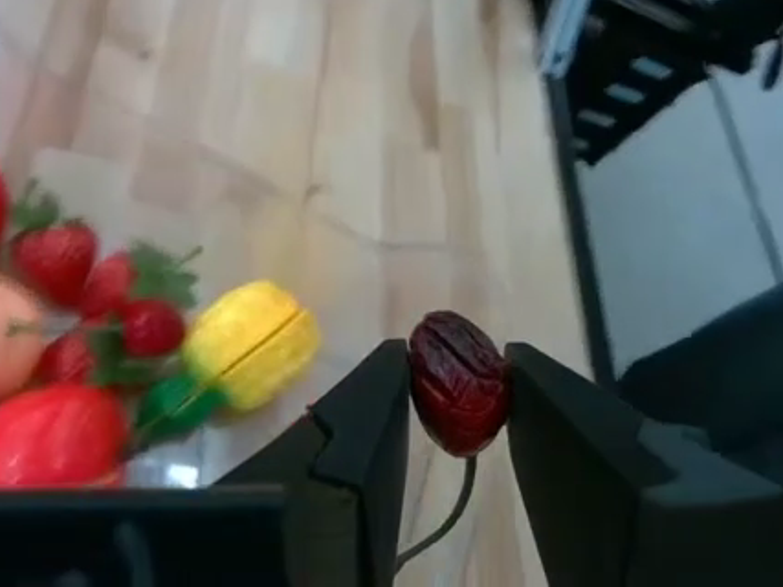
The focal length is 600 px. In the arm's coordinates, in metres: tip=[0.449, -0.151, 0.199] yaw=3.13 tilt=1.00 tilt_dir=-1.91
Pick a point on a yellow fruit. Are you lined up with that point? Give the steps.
Yellow fruit: pixel (252, 340)
Spot straight below the gripper: (457, 366)
Error right in the image ~ -0.014 m
Error up in the image ~ 0.060 m
Image right, in the arm's axes = (cos(yaw), sin(yaw)) = (cos(3.13), sin(3.13)) = (-1.000, 0.012)
Image up, in the arm's axes = (-sin(yaw), cos(yaw)) = (-0.012, -1.000)
Move = error right * image right + error up * image up = -0.014 * (-1.000, 0.012) + 0.060 * (-0.012, -1.000) = (0.013, -0.060) m
Goal = tip + move = (0.449, -0.151) + (0.013, -0.060) = (0.462, -0.211) m
Distance to move = sqrt(0.013**2 + (-0.060)**2) = 0.061 m
Lined up (within 0.02 m)? 0.061 >= 0.02, so no
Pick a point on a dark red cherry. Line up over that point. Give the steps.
Dark red cherry: pixel (457, 382)
Spot straight below the gripper: (457, 366)
Error right in the image ~ -0.007 m
Error up in the image ~ -0.007 m
Image right, in the arm's axes = (cos(yaw), sin(yaw)) = (cos(3.13), sin(3.13)) = (-1.000, 0.012)
Image up, in the arm's axes = (-sin(yaw), cos(yaw)) = (-0.012, -1.000)
Move = error right * image right + error up * image up = -0.007 * (-1.000, 0.012) + (-0.007) * (-0.012, -1.000) = (0.007, 0.007) m
Goal = tip + move = (0.449, -0.151) + (0.007, 0.007) = (0.456, -0.144) m
Distance to move = sqrt(0.007**2 + 0.007**2) = 0.010 m
Lined up before moving (within 0.02 m)? 0.010 < 0.02, so yes
